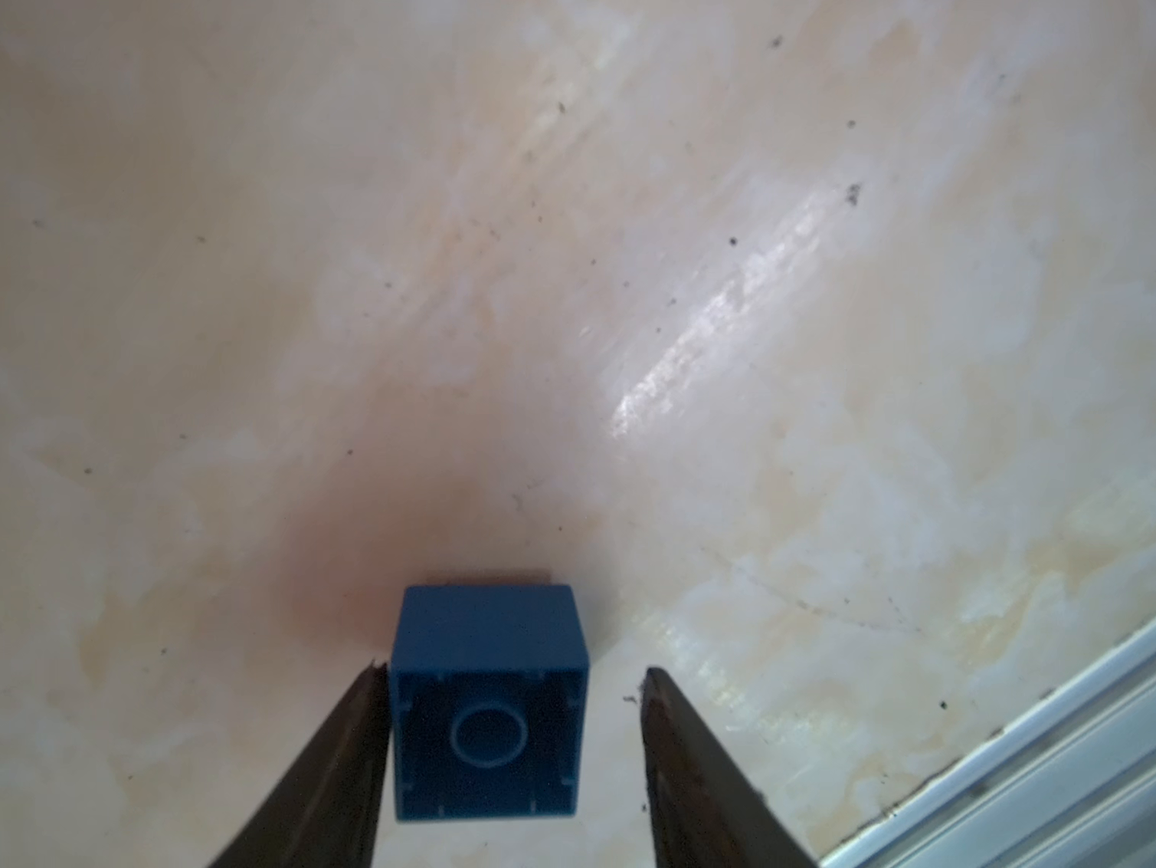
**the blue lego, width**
Around 31 millimeters, I'd say.

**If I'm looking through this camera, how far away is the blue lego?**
The camera is 80 millimeters from the blue lego.

